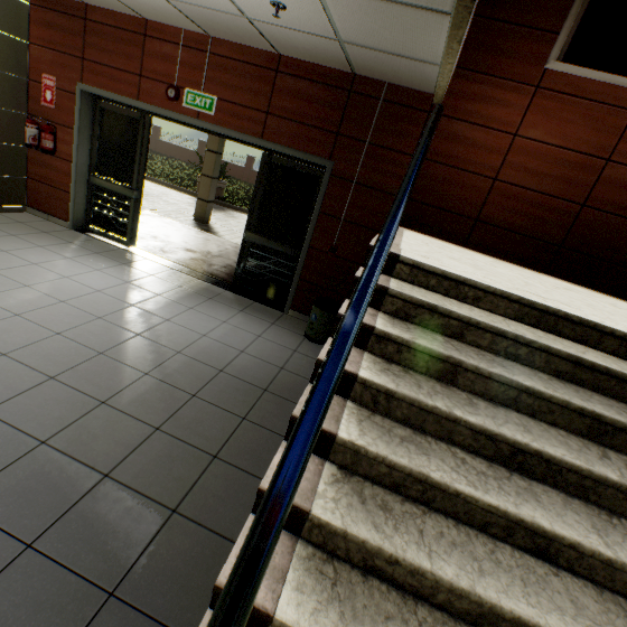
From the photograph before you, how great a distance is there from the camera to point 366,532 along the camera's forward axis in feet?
4.80

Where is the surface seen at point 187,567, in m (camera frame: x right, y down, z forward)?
(-0.68, 1.37, 1.96)

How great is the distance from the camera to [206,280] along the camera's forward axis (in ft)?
18.9

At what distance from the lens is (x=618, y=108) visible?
3.83 m

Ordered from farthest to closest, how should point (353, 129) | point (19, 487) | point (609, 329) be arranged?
point (353, 129)
point (609, 329)
point (19, 487)

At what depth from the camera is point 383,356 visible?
7.02 feet

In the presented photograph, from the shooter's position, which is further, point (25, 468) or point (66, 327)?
point (66, 327)

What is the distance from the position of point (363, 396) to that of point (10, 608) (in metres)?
1.85

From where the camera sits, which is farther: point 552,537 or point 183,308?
point 183,308

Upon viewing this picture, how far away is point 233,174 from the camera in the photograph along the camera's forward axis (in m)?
29.5

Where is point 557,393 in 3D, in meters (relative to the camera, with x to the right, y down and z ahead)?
(1.31, 0.43, 1.98)

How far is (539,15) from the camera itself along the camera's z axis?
3747 millimetres

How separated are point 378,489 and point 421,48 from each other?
11.1 ft

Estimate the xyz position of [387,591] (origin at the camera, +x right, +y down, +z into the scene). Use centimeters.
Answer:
(29, 110, 146)

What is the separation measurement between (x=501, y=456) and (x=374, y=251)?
1281 mm

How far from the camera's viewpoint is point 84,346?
11.0 ft

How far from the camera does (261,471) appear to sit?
268 cm

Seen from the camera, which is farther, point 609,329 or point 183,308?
point 183,308

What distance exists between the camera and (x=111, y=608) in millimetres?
1699

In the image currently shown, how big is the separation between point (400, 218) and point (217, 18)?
3.91 m

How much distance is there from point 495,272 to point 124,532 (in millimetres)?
3279

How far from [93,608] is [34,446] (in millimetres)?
1122

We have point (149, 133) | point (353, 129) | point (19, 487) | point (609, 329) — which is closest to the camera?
point (19, 487)
